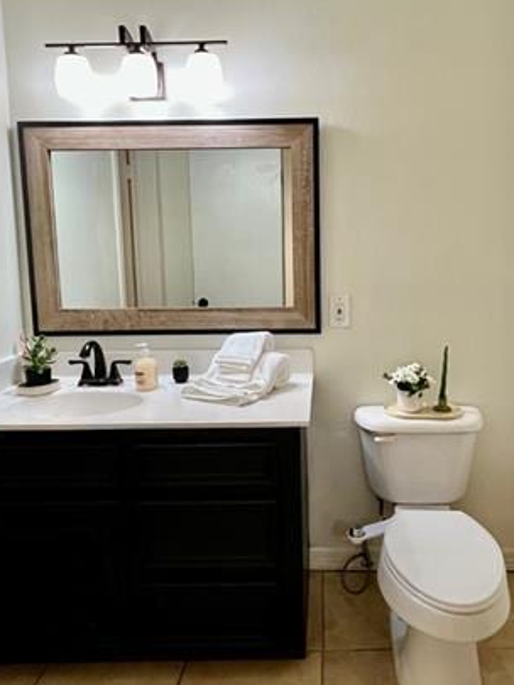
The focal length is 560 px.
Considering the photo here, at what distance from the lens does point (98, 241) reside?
2.28 m

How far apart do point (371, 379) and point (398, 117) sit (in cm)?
104

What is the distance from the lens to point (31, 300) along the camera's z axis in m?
2.35

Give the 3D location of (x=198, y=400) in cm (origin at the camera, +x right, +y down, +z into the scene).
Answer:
(-19, 19, 199)

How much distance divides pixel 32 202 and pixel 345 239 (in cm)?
122

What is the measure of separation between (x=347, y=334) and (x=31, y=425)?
1156 millimetres

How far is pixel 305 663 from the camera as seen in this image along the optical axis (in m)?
1.92

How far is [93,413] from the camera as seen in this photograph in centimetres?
212

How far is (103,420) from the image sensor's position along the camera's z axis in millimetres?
1835

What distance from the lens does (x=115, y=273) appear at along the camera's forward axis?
7.49 ft

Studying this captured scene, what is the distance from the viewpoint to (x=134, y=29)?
2136 mm

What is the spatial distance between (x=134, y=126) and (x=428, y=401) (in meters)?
1.57

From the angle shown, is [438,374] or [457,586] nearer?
[457,586]

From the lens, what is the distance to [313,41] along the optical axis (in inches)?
80.5

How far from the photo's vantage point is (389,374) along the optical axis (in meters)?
2.14

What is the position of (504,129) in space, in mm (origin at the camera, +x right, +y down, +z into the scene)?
(965, -833, 2012)

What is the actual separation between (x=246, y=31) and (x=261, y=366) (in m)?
1.27

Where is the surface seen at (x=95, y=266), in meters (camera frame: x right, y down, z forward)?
(-0.62, -0.31, 2.29)

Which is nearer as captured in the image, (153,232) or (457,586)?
(457,586)

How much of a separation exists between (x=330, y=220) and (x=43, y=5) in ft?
4.40

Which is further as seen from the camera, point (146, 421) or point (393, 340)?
point (393, 340)
